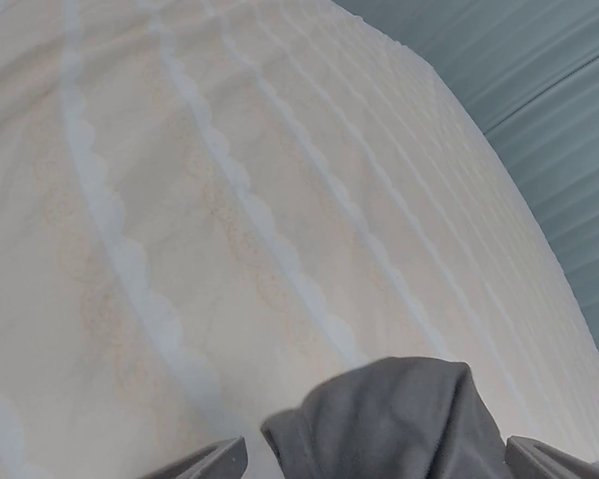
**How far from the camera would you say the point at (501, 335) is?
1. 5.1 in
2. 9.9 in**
2. 9.9 in

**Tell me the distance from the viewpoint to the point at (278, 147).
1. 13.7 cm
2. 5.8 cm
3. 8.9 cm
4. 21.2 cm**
4. 21.2 cm

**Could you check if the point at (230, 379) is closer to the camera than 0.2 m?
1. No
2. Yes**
2. Yes

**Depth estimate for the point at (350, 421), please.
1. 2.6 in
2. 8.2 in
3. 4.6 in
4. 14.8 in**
3. 4.6 in

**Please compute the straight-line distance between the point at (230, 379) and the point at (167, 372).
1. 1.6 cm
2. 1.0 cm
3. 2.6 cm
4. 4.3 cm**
3. 2.6 cm

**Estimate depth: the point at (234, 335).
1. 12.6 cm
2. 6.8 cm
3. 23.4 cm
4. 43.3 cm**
1. 12.6 cm

